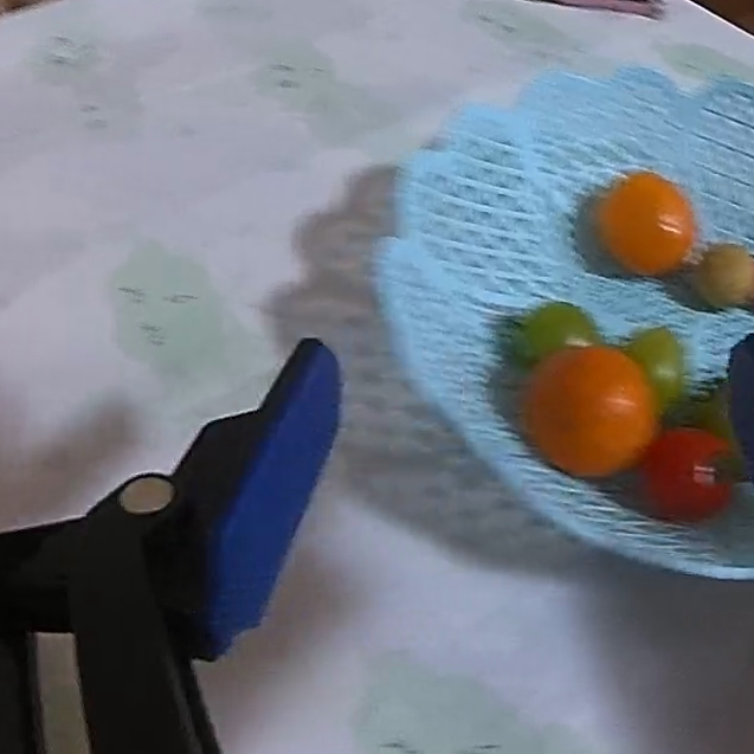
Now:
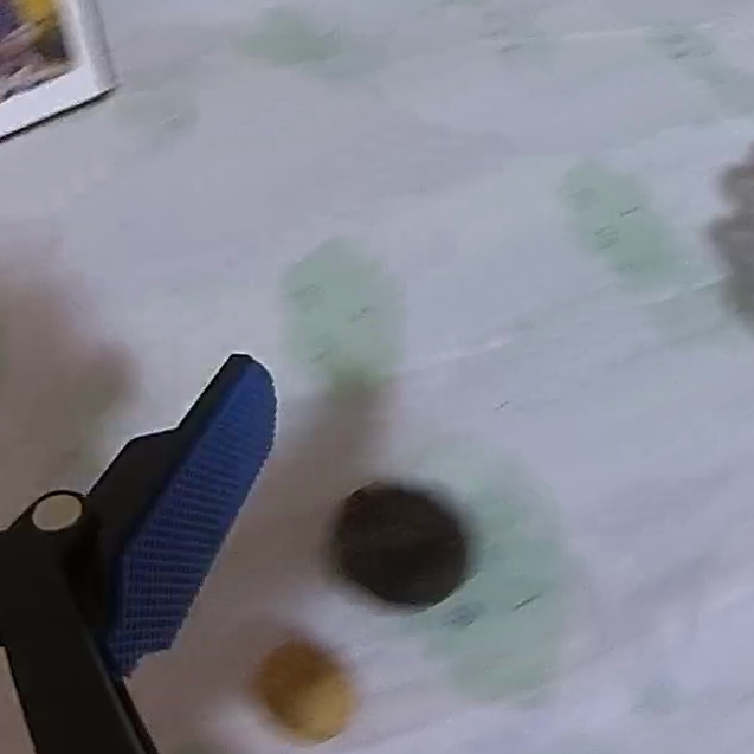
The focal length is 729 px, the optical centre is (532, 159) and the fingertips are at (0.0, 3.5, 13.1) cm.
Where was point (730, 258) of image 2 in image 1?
[288, 337]
